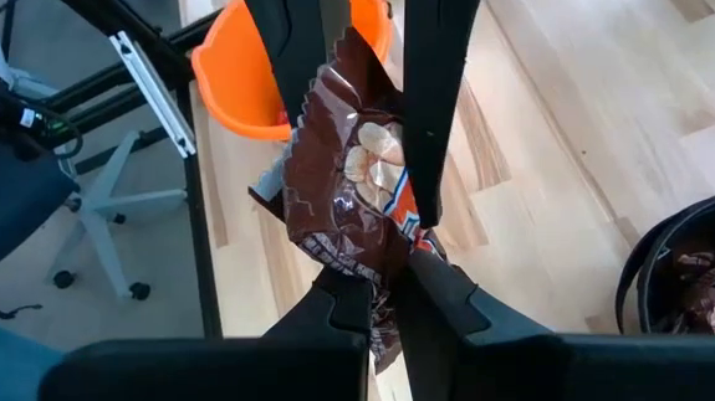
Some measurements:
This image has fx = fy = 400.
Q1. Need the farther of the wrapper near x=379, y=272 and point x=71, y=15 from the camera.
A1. point x=71, y=15

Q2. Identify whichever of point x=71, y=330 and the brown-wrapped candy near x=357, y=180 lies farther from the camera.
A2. point x=71, y=330

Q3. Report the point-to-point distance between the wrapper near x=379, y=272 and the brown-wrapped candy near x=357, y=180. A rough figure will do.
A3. about 2 cm

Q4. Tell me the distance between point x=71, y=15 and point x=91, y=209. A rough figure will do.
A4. about 142 cm

